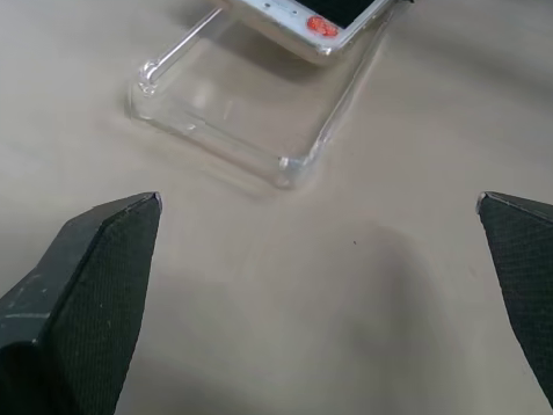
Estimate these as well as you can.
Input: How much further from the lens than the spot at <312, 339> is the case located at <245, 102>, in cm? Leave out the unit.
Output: 4.1
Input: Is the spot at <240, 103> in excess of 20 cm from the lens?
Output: no
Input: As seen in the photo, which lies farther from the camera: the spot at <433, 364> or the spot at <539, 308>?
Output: spot at <433, 364>
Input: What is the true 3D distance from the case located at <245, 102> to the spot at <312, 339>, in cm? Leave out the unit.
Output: 8.0
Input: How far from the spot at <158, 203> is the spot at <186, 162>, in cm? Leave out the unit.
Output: 3.8
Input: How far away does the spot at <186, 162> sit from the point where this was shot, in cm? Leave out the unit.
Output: 13.1
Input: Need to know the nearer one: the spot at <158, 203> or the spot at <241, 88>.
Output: spot at <158, 203>
